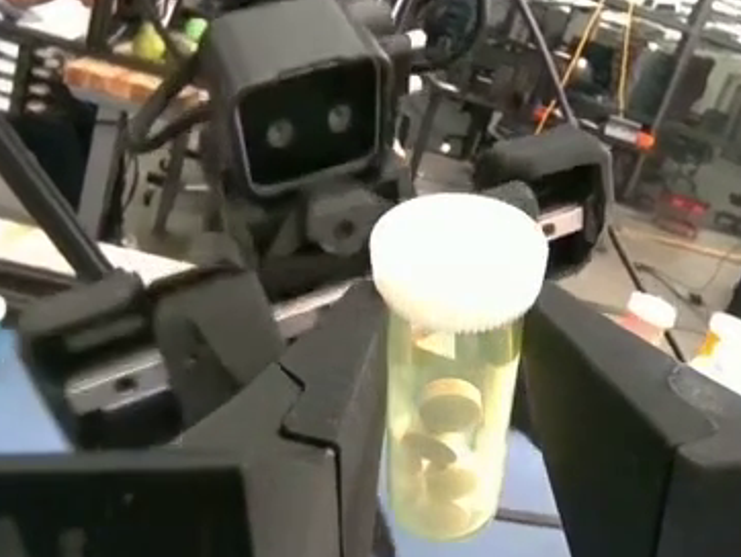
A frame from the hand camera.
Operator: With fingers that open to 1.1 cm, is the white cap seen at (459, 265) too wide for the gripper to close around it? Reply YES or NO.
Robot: YES
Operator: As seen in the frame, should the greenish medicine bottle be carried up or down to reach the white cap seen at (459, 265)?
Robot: up
